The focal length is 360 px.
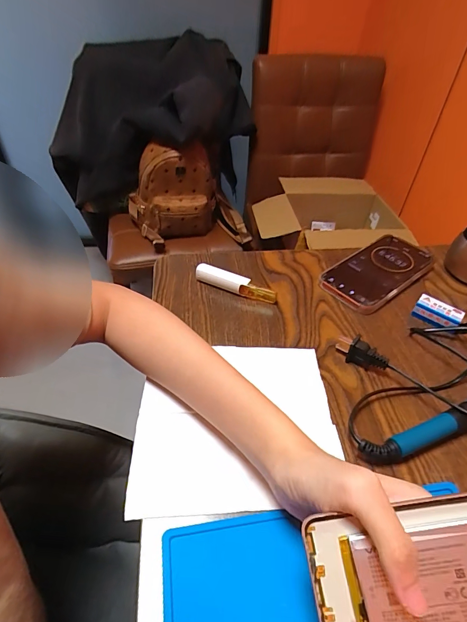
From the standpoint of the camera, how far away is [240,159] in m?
1.278

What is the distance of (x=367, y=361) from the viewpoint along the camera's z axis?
359 millimetres

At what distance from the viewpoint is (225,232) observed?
3.660 ft

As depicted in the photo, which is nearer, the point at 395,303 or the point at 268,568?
the point at 268,568

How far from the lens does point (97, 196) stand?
3.768 ft

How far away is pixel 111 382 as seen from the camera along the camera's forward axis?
53.59 inches

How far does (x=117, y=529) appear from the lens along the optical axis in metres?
0.488

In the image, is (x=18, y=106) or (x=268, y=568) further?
(x=18, y=106)

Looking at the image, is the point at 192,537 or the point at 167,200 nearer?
the point at 192,537

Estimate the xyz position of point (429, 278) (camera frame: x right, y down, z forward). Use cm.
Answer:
(26.3, -4.3, 48.1)

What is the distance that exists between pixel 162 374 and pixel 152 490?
3.66 inches

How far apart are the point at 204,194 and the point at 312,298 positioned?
688 mm

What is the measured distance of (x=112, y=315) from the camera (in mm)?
340

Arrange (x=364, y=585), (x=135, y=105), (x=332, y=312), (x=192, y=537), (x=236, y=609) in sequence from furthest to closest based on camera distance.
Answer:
1. (x=135, y=105)
2. (x=332, y=312)
3. (x=192, y=537)
4. (x=236, y=609)
5. (x=364, y=585)

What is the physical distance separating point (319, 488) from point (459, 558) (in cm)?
7.3

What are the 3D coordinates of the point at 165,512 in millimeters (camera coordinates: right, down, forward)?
(-51, 150, 262)

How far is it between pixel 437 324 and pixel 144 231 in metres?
0.887

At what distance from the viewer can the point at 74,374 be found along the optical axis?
1.337 meters

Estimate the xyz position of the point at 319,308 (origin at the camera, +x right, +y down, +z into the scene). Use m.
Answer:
(0.103, -0.002, 0.429)

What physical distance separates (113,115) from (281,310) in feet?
2.728

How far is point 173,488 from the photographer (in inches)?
10.78

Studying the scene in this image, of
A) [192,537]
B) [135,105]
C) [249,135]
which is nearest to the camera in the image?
[192,537]

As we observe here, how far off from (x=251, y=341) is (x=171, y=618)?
0.785 ft
